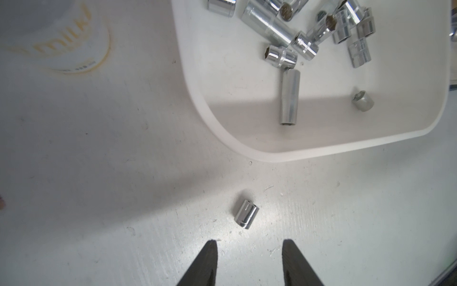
- Which way and how far, on each of its three axes, should the hand travel to reach the short socket at 362,100?
- 15.3 centimetres right, 5.1 centimetres up, 14.2 centimetres forward
